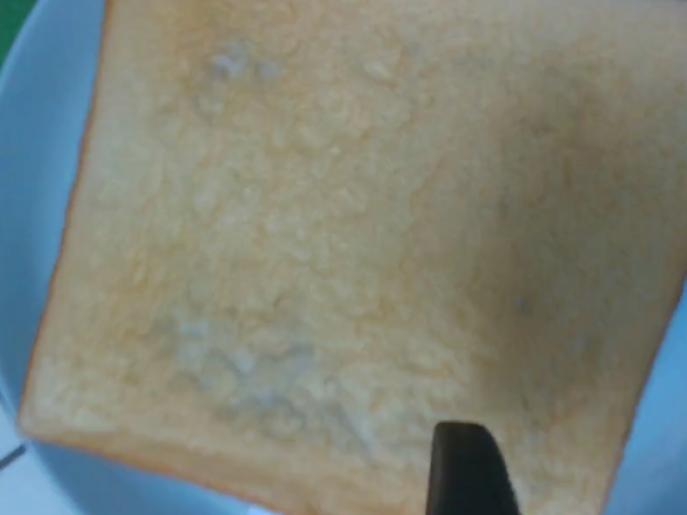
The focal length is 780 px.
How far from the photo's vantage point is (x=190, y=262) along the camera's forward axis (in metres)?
0.145

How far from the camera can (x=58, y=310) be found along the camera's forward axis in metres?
0.147

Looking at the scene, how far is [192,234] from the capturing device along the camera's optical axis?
14.4 centimetres

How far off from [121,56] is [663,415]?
0.462 ft

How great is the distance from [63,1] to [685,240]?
0.476 ft

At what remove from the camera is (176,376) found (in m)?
0.146

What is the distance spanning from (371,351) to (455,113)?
4.4 cm

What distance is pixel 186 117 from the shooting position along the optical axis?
0.467ft

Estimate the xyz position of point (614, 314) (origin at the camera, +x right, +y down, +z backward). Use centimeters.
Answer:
(4.4, 0.9, -12.9)

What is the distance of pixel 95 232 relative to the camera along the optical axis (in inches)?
5.72

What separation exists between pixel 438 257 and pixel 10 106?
4.56 inches

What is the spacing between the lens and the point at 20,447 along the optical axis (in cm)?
20.3

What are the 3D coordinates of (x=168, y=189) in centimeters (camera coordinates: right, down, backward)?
(-3.2, -1.3, -14.4)

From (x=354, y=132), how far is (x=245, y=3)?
0.030m

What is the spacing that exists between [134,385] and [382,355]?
0.048 m

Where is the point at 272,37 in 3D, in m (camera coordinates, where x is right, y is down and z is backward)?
(-0.013, -0.039, -0.140)

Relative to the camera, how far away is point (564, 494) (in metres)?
0.131

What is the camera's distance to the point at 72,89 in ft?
0.645
